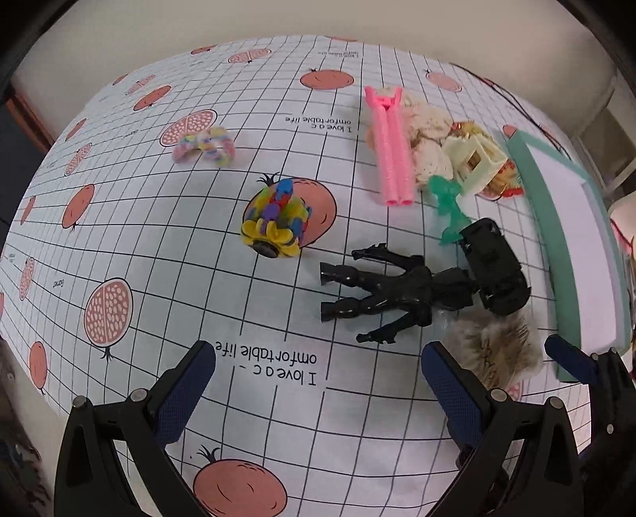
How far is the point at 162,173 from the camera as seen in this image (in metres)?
0.19

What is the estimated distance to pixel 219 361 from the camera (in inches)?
5.61

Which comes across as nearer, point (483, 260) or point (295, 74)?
point (483, 260)

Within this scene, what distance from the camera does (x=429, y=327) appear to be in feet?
0.49

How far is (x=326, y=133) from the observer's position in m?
0.20

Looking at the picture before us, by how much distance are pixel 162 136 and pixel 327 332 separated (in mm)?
283

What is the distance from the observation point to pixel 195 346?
9.4 centimetres

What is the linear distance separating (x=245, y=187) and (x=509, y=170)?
24.7 centimetres

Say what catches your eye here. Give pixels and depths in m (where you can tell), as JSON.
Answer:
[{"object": "dark cable", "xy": [510, 97]}, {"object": "white tablecloth", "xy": [247, 302], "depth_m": 0.155}]

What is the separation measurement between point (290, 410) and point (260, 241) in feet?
0.34

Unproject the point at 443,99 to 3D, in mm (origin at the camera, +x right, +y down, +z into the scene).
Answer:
(171, -236, 236)

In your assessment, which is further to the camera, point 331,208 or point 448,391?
point 331,208

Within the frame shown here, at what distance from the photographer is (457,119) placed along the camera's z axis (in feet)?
0.73

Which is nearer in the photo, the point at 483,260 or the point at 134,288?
the point at 483,260

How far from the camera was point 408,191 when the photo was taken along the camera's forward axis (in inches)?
6.08

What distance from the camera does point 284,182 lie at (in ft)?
0.46

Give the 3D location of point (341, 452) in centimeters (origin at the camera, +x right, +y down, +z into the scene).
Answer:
(1.5, 11.3, 12.5)

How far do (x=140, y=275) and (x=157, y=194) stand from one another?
79 millimetres
